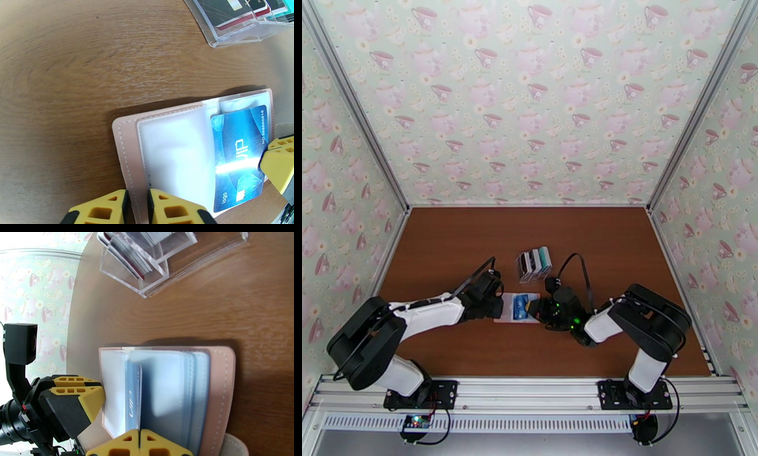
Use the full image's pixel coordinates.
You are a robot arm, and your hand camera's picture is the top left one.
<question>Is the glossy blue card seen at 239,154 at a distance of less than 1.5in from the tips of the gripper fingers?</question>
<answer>No</answer>
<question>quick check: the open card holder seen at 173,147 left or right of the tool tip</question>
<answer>The open card holder seen at 173,147? right.</answer>
